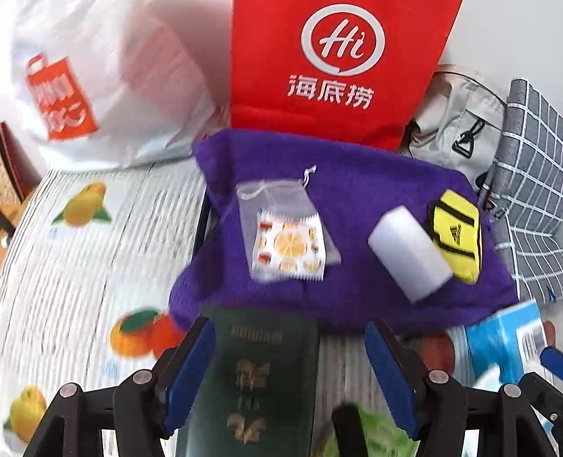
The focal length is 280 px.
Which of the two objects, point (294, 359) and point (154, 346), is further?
point (154, 346)

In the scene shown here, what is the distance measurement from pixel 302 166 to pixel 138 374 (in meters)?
0.282

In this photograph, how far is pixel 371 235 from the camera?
0.262 m

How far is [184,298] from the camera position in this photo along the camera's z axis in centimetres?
18.5

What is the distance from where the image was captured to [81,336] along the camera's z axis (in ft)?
0.602

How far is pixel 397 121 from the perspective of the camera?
305 mm

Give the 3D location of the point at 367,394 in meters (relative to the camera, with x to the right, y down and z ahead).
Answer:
(0.072, 0.139, 0.192)

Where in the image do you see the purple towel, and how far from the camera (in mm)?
(366, 191), 317 mm

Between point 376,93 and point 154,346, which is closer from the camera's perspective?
point 154,346

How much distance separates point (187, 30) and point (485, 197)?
47.3 centimetres

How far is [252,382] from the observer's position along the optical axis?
0.136 m

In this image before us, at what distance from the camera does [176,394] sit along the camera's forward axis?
0.068 m

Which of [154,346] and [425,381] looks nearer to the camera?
[425,381]

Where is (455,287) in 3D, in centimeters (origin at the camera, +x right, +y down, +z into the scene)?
(19.0, 6.0, 25.0)

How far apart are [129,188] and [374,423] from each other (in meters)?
0.333

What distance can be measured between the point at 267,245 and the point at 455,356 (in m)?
0.222

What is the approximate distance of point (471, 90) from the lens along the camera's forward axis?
266mm

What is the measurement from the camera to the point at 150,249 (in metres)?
0.242
